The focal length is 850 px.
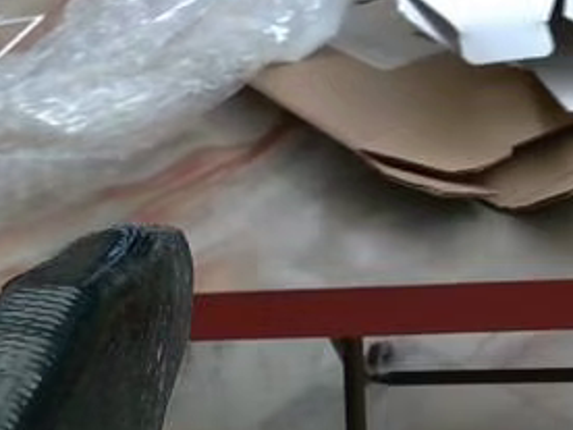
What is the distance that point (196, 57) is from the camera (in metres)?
0.30

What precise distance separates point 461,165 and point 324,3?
4.11 inches

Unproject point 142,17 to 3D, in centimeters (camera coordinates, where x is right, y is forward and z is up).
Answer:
(-5.1, 31.0, 7.1)

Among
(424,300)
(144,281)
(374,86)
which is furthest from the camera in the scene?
(374,86)

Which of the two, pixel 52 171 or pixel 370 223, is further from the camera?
pixel 52 171

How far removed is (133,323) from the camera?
3.37 inches

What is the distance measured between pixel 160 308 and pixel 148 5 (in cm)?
23.7

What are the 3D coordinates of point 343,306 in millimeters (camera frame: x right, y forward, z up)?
(16, 235, -25)

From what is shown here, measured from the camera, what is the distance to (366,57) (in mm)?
316

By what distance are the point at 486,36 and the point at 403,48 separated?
0.245 ft

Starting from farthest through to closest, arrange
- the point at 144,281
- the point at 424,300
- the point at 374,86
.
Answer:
the point at 374,86
the point at 424,300
the point at 144,281

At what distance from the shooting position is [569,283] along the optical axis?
21.4 cm

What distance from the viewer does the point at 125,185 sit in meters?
0.31

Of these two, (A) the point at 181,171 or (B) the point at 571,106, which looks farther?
(A) the point at 181,171

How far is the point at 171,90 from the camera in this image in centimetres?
29.5

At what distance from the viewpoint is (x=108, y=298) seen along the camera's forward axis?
0.08 meters

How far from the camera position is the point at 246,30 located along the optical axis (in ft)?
1.00

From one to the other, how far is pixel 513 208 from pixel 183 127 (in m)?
0.12

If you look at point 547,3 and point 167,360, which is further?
point 547,3

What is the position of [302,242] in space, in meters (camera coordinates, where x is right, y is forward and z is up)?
(0.005, 0.255, -0.008)

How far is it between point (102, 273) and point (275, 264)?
16.8 centimetres

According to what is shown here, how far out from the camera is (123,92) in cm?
29.5
